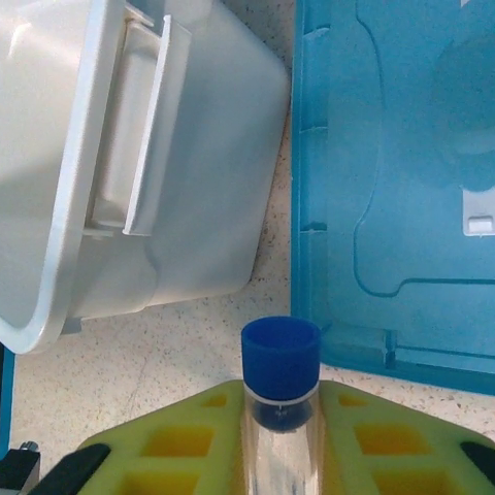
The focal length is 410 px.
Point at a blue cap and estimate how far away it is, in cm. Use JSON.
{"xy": [281, 345], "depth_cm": 7.6}
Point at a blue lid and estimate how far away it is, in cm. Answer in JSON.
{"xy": [448, 121], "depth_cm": 24.2}
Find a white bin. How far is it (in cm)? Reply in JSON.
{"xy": [111, 144], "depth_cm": 18.5}
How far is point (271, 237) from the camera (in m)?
0.322
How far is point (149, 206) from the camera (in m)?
0.182
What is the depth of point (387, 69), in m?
0.267
